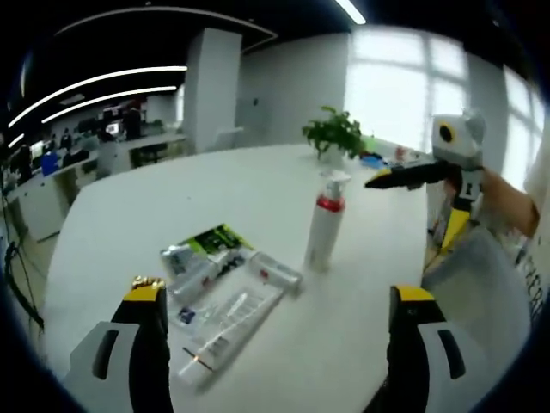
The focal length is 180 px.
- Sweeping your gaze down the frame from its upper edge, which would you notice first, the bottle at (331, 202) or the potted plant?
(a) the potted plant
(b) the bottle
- (a)
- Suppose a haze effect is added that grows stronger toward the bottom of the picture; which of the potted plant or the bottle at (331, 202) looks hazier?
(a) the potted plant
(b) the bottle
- (b)
